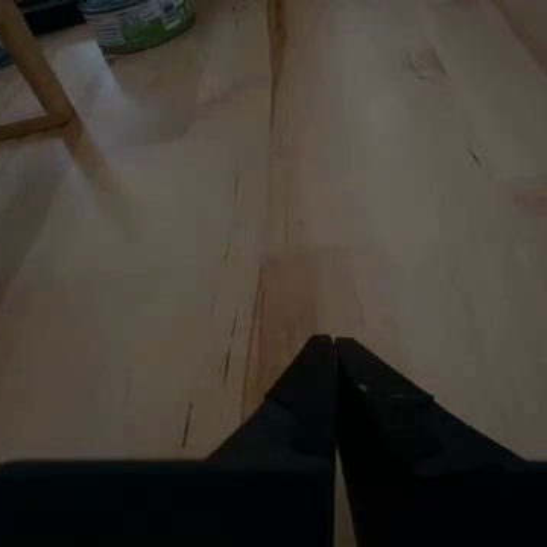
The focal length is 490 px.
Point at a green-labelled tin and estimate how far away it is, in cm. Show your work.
Pixel: (135, 23)
Edges: (93, 26), (189, 26)
Size in the image = 189 - 93 = 96 px
True size: about 7.1 cm
Distance from the camera = focal length * true size / size in the image = 490 * 7.1 / 96 = 36.2 cm
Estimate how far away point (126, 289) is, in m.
0.187
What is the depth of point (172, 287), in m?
0.182
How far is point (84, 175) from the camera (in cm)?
25.5
